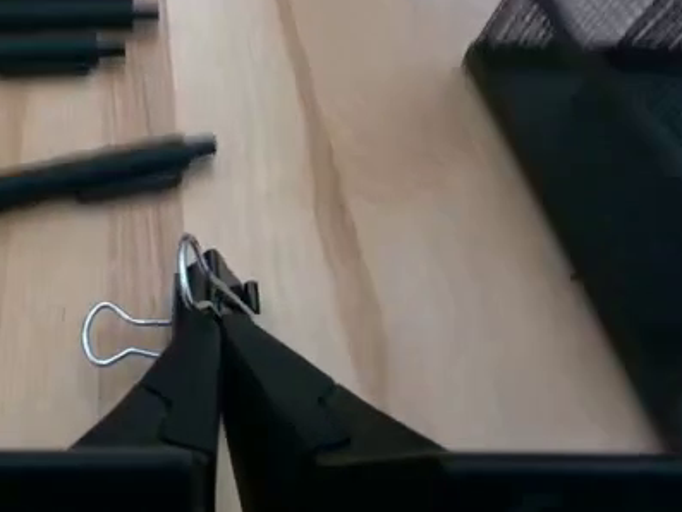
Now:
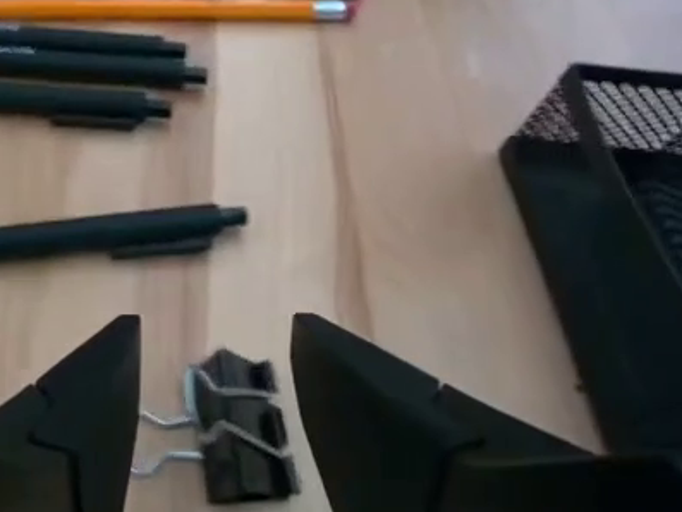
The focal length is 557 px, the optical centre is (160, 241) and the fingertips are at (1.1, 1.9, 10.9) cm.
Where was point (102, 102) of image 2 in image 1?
[49, 48]
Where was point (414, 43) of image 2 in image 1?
out of view
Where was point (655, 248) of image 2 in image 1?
[643, 133]
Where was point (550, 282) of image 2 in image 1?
[533, 181]
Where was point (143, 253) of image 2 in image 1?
[110, 194]
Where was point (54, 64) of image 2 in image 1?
out of view
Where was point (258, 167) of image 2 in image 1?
[221, 97]
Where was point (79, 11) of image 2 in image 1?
out of view
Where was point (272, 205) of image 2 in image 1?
[240, 132]
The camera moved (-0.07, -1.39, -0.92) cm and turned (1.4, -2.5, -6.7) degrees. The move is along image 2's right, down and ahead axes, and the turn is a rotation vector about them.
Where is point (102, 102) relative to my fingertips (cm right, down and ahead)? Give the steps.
Match in image 1: (49, 48)
Lens distortion: small
Without the rotation = (49, 48) rotated by (-1.4, 2.5, 6.7) degrees = (97, 54)
Shift in y = 54 - 102 = -48 px
Pixels from centre = 54 - 241 = -187 px
Depth = (focal length * move down - pixels from centre * move ahead) / shift = (557 * (-1.39) - (-187) * (-0.92)) / (-48) = (-774.23 - 172.04) / (-48) = -946.27 / (-48) = 19.7 cm
Right of the camera = (x - centre x) * depth / focal length = (102 - 160) * 19.7 / 557 = -2.1 cm
Down from the camera = (y - centre y) * depth / focal length = (102 - 241) * 19.7 / 557 = -4.9 cm
From the fingertips = (right, down, depth) - fingertips = (-2.1, -4.9, 19.7) - (1.1, 1.9, 10.9) = (-3.2, -6.8, 8.8) cm
Is that point where the fingertips would close? no
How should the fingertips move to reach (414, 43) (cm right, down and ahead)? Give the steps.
Match in image 1: out of view, so can't triangulate
Estimated depth ≈ 23.5 cm
Right of the camera = (x - centre x) * depth / focal length = (414 - 160) * 23.5 / 557 = 10.7 cm
Down from the camera = (y - centre y) * depth / focal length = (43 - 241) * 23.5 / 557 = -8.4 cm
From the fingertips = (right, down, depth) - fingertips = (10.7, -8.4, 23.5) - (1.1, 1.9, 10.9) = (9.6, -10.3, 12.6) cm
Is that point where the fingertips would close? no
